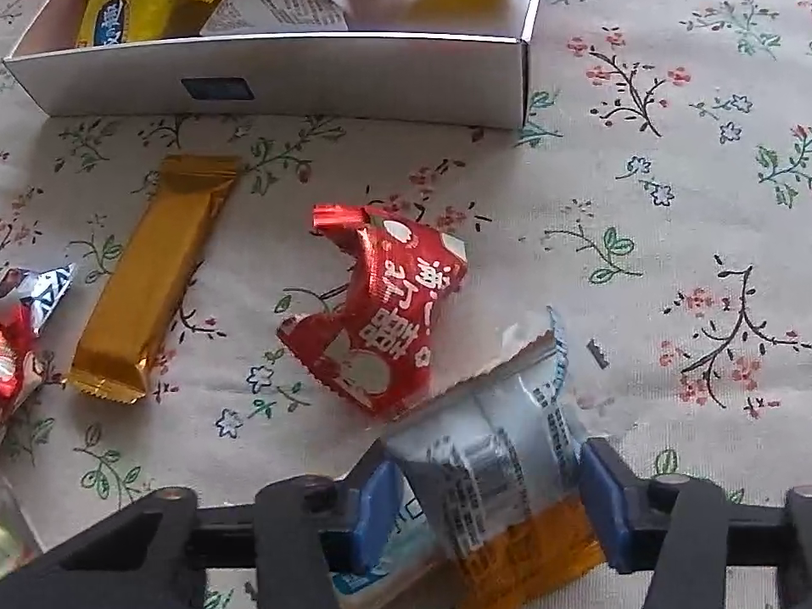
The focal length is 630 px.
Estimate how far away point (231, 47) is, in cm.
20.2
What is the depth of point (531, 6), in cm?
19.5
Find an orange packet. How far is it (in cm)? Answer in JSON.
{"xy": [520, 558], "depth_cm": 13.9}
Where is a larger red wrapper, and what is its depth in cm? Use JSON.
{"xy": [380, 338], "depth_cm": 17.1}
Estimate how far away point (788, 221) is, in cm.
21.7
